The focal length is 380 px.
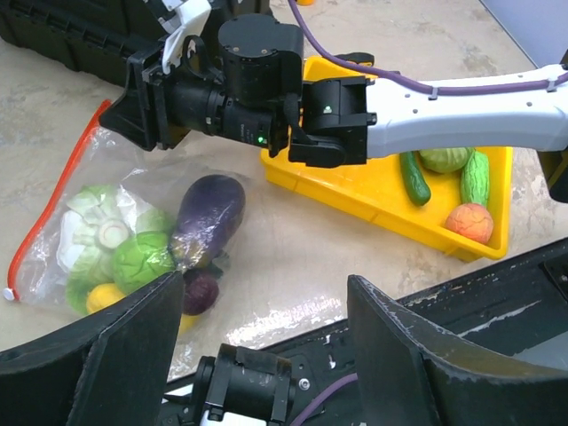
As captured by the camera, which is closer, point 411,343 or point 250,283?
point 411,343

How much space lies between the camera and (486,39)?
2.874 feet

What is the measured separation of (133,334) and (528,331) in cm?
60.5

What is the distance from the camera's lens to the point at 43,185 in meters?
0.520

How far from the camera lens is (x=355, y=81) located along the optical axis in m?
0.367

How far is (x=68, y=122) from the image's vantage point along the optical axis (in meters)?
0.574

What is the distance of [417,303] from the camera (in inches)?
21.17

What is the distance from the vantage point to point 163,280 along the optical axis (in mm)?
131

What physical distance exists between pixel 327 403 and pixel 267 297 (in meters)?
0.145

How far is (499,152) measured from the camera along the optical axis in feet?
2.078

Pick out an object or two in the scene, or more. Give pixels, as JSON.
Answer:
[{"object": "tray", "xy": [386, 198]}]

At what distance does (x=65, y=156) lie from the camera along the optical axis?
0.547 metres

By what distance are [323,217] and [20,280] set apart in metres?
0.402

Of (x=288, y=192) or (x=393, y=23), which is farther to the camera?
(x=393, y=23)

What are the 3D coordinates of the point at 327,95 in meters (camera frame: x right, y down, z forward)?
(0.042, -0.112, 0.364)

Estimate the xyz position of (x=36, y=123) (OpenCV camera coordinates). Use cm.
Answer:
(-36.7, -13.2, 56.3)

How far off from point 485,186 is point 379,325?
59.2 cm
